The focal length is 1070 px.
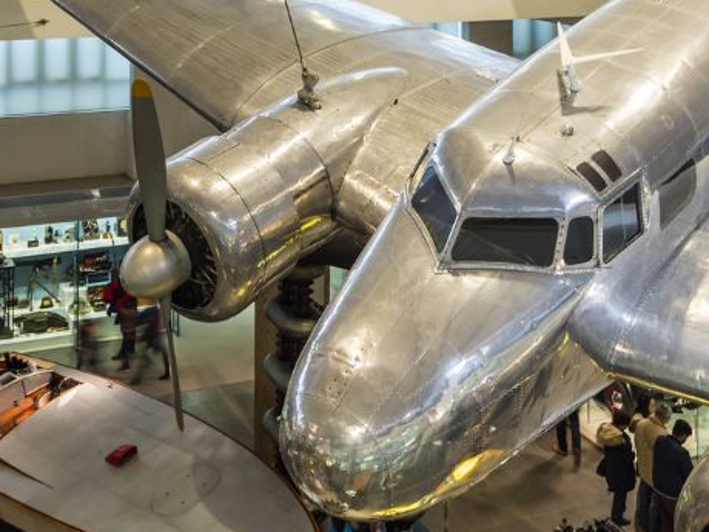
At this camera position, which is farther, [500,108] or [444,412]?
[500,108]

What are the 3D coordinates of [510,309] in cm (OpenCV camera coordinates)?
(92, 26, 635)

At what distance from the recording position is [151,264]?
7481 mm

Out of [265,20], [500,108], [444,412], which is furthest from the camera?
[265,20]

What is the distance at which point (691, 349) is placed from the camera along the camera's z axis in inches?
263

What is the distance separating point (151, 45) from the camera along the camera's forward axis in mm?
10361

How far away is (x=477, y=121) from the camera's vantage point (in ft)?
23.5

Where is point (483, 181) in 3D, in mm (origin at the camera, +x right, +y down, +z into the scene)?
(792, -520, 6656)

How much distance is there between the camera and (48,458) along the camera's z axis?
10387 millimetres

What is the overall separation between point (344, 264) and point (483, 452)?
3.56 m

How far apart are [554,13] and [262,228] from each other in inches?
328

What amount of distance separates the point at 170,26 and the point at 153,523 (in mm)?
4783

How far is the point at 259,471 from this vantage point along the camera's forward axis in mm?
10120

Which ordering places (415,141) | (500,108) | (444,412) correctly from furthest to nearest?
(415,141) > (500,108) > (444,412)

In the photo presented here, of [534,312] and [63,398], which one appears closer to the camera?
[534,312]

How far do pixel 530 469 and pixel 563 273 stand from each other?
6.45m

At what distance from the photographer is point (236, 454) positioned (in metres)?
10.4

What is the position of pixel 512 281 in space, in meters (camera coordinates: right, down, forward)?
(0.95, 0.10, 6.48)

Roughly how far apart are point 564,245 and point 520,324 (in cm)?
63

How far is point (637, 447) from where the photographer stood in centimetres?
1053

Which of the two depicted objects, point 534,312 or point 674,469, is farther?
point 674,469

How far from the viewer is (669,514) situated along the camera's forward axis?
1035 centimetres

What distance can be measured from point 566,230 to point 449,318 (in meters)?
0.97
